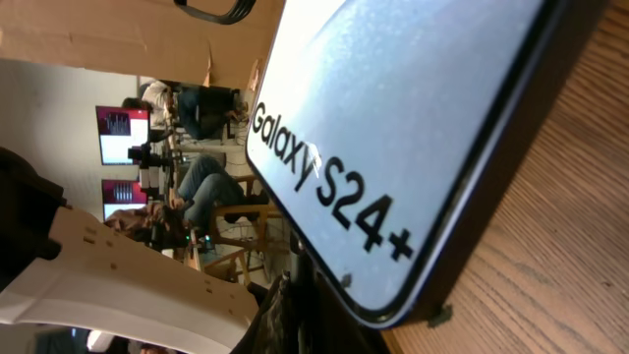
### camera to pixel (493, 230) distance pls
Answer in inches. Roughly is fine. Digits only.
10

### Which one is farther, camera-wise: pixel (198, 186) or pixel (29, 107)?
pixel (29, 107)

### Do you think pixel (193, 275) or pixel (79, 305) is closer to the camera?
pixel (79, 305)

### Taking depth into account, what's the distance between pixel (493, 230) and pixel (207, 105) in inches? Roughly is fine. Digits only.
140

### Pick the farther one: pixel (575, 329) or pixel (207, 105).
pixel (207, 105)

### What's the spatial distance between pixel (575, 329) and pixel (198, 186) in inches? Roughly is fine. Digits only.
76

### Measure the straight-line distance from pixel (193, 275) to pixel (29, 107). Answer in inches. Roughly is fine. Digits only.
161

